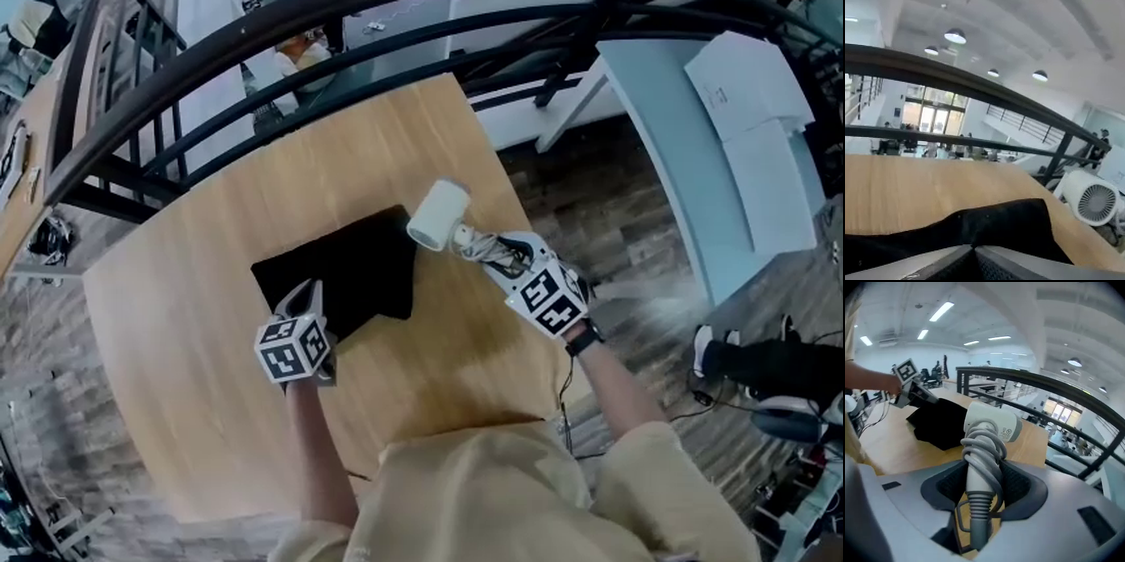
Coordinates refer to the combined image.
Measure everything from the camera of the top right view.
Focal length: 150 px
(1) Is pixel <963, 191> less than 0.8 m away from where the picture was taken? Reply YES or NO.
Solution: YES
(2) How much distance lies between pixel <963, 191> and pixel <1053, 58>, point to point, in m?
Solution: 6.704 m
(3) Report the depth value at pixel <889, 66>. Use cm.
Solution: 36.3 cm
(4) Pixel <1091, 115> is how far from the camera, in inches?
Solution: 226.8 in
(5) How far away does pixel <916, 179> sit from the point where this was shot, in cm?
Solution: 30.7 cm
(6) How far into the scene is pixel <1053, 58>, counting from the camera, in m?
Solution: 5.575 m
